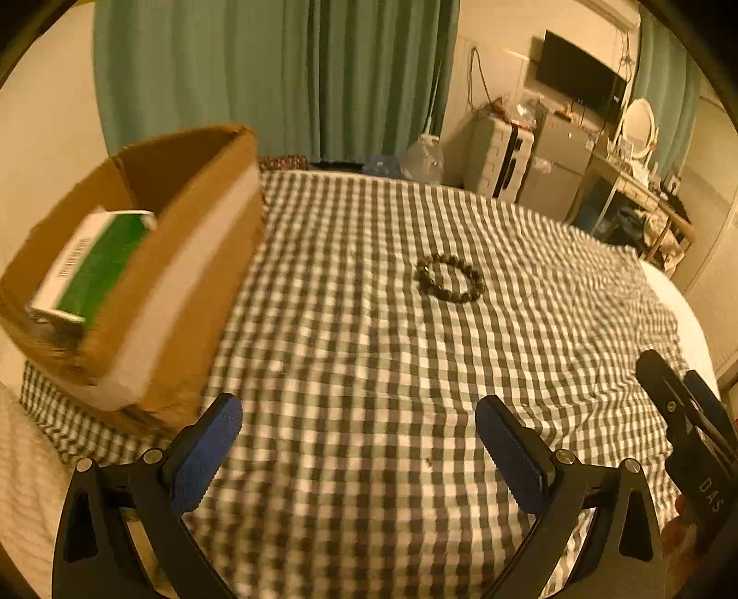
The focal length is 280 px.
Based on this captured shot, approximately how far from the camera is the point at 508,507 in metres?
0.158

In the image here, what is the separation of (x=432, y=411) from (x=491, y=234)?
27.6cm

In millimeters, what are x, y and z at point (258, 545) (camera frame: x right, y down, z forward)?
(-68, 157, 138)

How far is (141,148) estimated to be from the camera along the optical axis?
224 mm

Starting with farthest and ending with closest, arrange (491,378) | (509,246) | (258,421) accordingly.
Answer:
(509,246)
(491,378)
(258,421)

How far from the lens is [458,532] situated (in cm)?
14.8

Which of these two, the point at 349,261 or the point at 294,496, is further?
the point at 349,261

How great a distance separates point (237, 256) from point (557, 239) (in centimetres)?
47.3

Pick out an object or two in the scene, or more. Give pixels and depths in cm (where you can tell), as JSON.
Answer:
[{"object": "bead bracelet", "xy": [451, 278]}, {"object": "checked bedspread", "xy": [369, 369], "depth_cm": 23.4}, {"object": "cardboard box", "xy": [185, 258], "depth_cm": 15.5}]

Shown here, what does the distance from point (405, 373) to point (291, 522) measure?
150 mm

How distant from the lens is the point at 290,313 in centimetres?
26.4

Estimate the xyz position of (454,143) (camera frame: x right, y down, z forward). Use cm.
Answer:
(63.8, -113.7, 155.7)

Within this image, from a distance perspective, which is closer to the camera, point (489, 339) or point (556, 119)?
point (489, 339)

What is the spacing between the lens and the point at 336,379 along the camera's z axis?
8.90 inches

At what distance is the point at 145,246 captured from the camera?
115 millimetres

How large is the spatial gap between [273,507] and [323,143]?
6.774ft

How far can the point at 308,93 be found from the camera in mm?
1409

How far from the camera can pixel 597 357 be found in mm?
239
